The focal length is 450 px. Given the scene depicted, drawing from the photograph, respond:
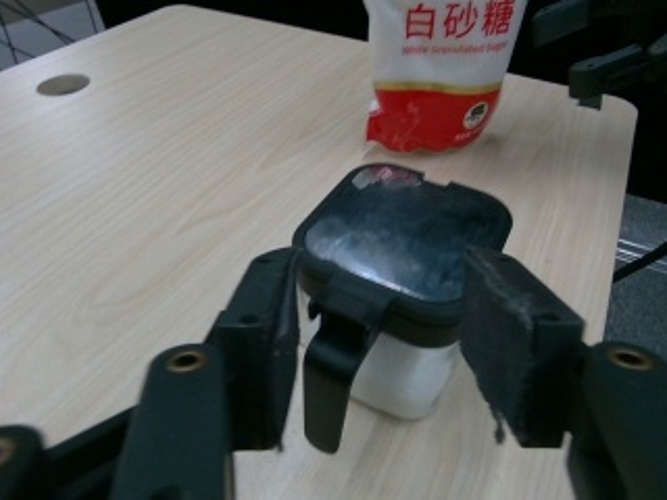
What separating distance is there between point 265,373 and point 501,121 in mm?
389

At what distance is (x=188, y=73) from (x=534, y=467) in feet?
1.493

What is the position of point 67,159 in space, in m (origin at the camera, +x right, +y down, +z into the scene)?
(-0.210, -0.072, 0.362)

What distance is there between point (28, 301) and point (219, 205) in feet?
0.419

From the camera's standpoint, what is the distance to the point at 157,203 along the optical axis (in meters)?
0.323

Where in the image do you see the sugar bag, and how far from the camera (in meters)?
(440,67), 0.309 meters

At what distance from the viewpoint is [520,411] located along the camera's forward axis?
0.252ft

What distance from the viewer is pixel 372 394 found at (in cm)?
20.8

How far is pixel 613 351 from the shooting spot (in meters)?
0.068

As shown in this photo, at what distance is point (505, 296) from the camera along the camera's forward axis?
0.270 ft

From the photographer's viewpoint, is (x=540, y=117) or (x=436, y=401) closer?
(x=436, y=401)

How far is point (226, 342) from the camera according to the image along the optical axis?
0.247 ft

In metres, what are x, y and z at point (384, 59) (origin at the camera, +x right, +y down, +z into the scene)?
(0.036, -0.134, 0.316)

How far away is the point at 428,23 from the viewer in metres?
0.290

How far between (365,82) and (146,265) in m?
0.291

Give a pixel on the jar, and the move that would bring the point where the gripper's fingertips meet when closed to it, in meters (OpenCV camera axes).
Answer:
[399,303], offset (0.009, 0.010, 0.039)

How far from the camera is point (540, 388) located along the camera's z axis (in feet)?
0.245

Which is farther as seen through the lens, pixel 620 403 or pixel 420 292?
pixel 420 292

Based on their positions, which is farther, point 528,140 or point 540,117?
point 540,117
